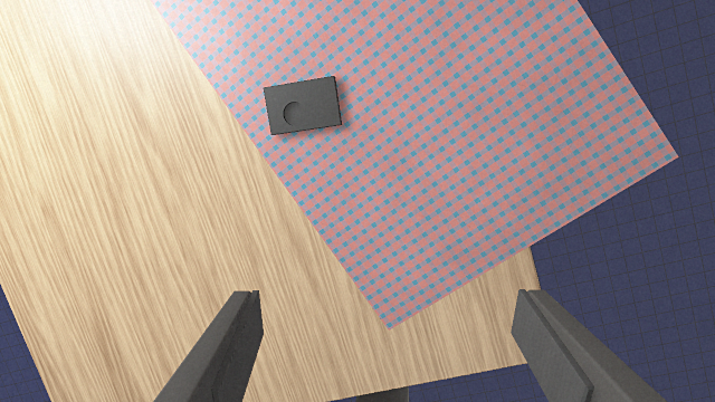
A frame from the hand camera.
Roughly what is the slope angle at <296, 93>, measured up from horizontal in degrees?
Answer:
Around 0 deg
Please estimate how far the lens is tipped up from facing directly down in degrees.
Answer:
Around 12 deg
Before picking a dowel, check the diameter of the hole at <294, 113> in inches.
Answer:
Around 1 in
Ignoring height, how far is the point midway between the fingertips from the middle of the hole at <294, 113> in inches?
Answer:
Around 5 in
